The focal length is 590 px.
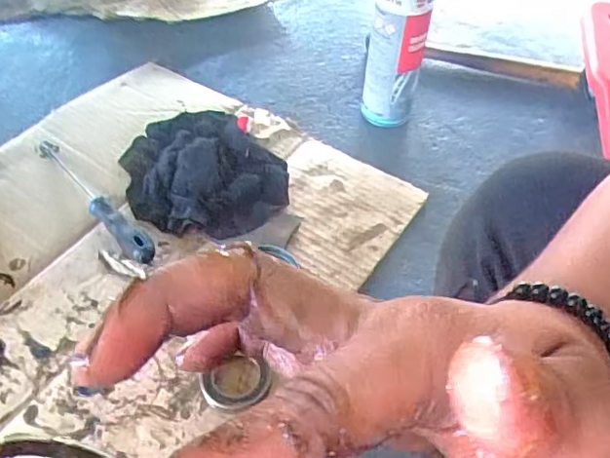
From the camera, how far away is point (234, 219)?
635mm

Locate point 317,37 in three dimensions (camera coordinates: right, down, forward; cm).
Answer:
(1.8, -28.9, 88.7)

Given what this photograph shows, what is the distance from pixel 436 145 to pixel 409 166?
2.15 inches

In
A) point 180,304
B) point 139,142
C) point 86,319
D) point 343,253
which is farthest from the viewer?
point 139,142

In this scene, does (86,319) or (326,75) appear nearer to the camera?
(86,319)

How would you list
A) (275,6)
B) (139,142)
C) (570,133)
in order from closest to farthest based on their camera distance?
(139,142) < (570,133) < (275,6)

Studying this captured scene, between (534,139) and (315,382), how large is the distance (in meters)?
0.70

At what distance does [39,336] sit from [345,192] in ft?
1.15

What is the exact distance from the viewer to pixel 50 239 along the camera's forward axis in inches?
24.31

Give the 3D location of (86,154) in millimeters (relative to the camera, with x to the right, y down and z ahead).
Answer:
(-256, -87, 689)

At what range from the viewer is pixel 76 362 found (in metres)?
0.52

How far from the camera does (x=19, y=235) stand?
0.62m

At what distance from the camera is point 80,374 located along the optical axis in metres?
0.52

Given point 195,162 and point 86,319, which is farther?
point 195,162

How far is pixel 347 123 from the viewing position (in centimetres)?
76.4

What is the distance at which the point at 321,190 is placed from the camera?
67.6 cm

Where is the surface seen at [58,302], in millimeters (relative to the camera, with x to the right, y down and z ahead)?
(-238, 71, 569)

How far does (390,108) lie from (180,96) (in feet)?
0.89

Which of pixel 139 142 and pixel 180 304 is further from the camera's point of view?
pixel 139 142

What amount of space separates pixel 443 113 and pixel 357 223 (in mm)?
233

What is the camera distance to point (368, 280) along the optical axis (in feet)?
1.98

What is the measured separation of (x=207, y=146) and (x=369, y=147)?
203 millimetres

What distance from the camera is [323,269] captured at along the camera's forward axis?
0.60 meters
